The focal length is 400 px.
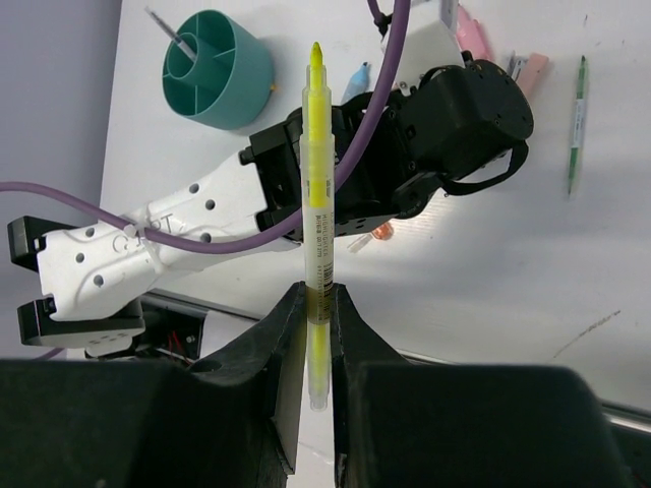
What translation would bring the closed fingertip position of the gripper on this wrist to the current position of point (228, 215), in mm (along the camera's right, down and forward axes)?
(-60, -35, 100)

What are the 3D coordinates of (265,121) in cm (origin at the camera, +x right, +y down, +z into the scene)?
(-10.3, -17.9, 59.8)

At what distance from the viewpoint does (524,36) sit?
1.380 ft

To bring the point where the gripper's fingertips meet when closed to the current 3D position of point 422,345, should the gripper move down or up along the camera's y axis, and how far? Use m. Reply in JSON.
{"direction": "down", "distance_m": 0.102}

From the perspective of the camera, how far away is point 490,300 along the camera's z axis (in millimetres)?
429

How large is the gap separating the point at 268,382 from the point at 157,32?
0.863m

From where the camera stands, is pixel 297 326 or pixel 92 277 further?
pixel 92 277

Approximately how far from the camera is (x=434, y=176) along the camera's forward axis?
0.842ft

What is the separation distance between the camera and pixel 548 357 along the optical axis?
398 millimetres

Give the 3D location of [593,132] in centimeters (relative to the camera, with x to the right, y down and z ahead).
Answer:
(25.3, -10.6, 38.6)

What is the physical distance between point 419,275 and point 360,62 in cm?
28.6

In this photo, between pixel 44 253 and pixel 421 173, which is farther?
pixel 44 253

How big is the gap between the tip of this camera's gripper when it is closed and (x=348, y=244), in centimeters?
37.1

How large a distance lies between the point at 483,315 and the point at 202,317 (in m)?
0.428

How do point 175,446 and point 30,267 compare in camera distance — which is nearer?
point 175,446

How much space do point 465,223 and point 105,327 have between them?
1.194 feet

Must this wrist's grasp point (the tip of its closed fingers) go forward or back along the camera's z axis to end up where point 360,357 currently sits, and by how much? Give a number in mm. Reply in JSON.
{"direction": "back", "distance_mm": 69}

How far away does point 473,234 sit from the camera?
440mm

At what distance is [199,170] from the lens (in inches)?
26.27

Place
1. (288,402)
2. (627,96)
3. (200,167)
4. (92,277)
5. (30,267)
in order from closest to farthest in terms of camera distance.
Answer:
(288,402) < (92,277) < (30,267) < (627,96) < (200,167)

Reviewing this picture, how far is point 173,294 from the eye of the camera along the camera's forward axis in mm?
690

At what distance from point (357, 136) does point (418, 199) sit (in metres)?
0.093

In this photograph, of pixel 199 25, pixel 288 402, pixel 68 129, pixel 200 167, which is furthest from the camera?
pixel 68 129

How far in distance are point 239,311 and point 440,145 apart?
46.5cm

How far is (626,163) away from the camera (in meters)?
0.372

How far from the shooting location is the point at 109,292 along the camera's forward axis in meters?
0.274

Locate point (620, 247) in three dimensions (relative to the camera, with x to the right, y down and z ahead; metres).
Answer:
(0.270, 0.006, 0.371)
